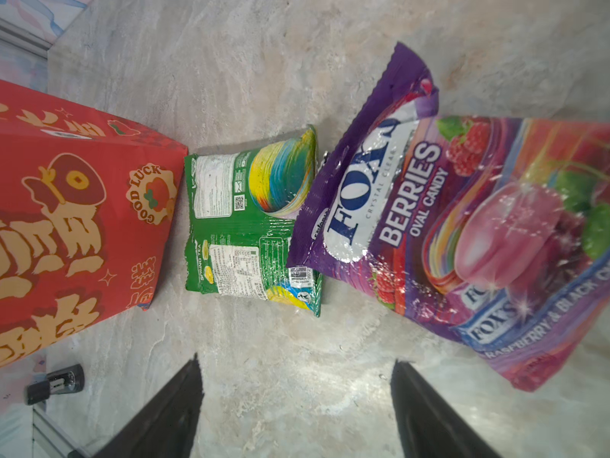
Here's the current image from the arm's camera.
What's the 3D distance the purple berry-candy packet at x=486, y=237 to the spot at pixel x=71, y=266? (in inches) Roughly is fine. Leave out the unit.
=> 11
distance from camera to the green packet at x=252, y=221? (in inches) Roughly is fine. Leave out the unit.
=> 8
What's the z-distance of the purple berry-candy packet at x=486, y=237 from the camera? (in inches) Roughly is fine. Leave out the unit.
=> 5
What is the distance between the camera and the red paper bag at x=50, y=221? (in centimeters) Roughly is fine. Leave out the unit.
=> 18
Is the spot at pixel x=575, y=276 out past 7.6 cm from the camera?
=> yes
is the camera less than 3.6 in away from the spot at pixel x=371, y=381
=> no
